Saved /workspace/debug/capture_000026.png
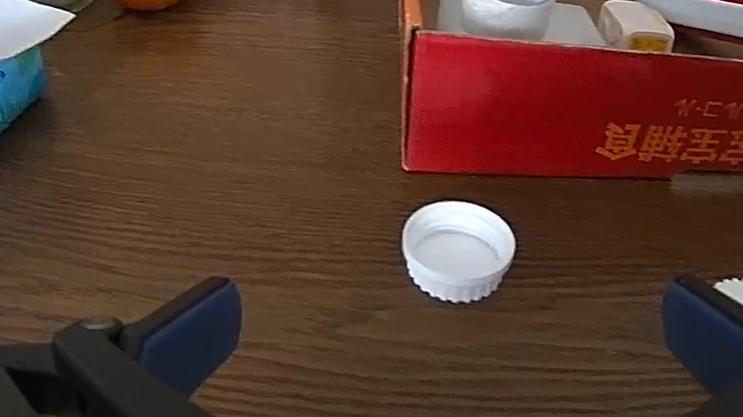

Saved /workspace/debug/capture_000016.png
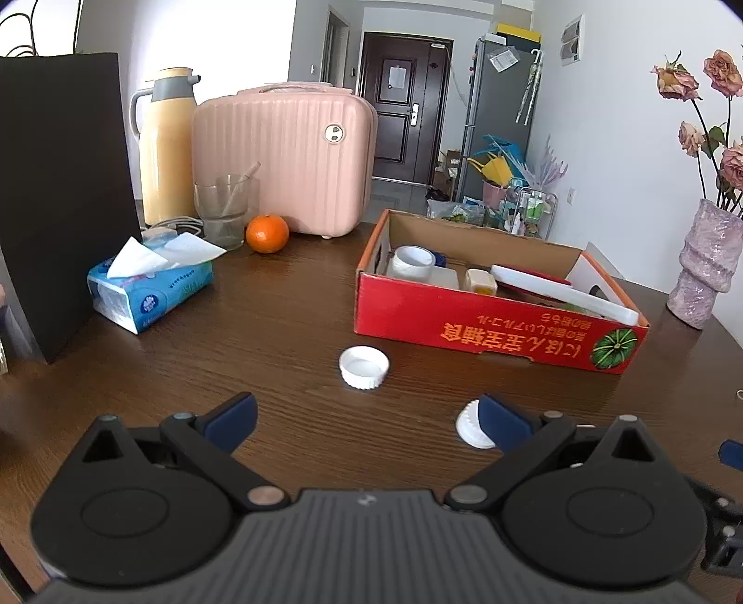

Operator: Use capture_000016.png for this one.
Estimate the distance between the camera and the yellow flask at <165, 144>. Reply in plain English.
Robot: Somewhere near 514 millimeters.
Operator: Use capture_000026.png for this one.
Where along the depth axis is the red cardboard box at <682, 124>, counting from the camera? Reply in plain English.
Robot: The camera is 297 millimeters from the red cardboard box at <682, 124>.
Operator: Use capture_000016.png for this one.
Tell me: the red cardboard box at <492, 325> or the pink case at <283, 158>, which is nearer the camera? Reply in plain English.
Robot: Closer: the red cardboard box
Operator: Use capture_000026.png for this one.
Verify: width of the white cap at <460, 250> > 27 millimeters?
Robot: Yep
